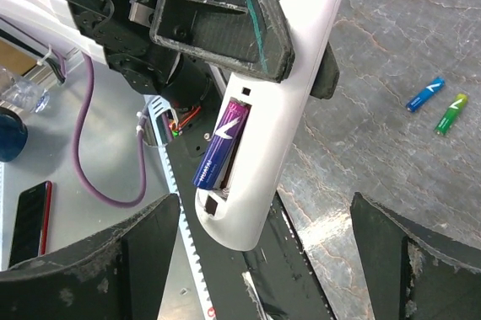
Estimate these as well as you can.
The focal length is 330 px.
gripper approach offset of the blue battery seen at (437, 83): 18 cm
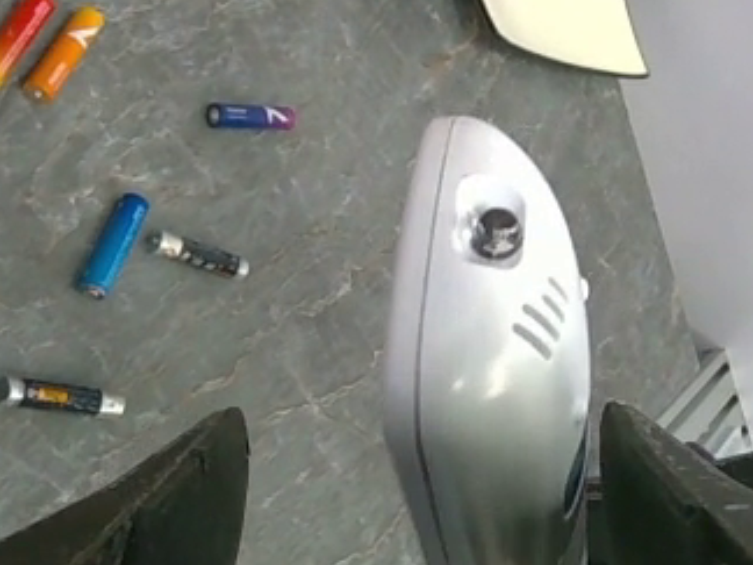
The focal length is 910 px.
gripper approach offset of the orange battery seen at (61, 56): 20 cm
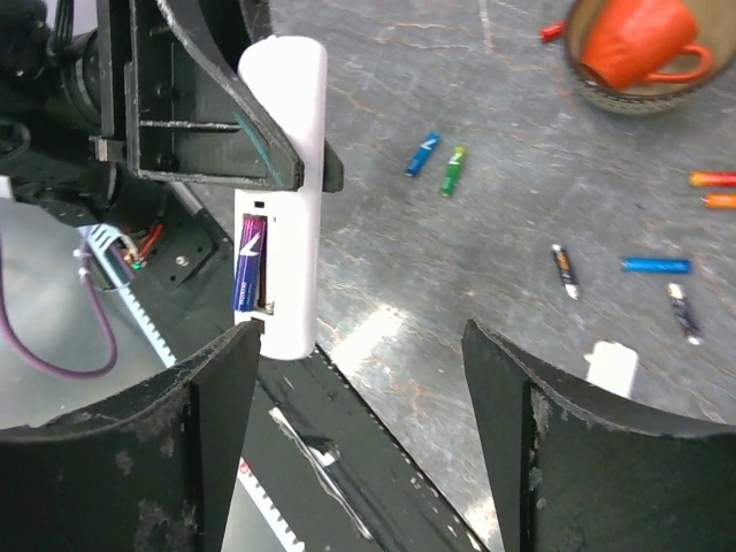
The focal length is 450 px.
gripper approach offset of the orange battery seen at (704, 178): 17 cm
